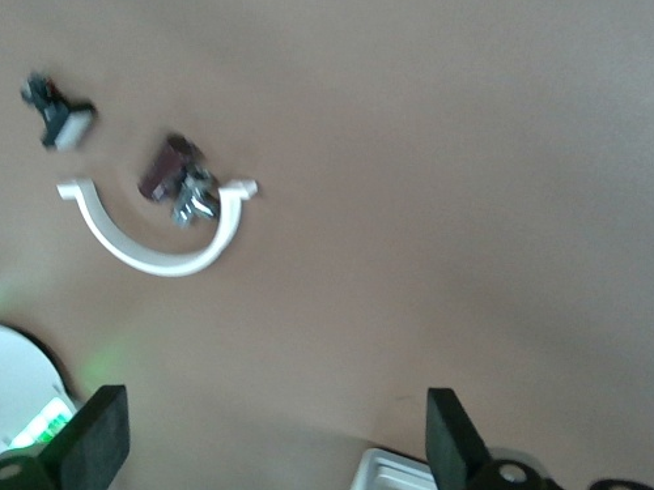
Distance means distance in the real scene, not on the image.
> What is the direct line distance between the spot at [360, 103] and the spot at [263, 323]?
around 24.9 cm
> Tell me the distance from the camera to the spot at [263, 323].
around 52.8 cm
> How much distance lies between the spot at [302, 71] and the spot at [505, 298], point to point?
around 26.4 cm
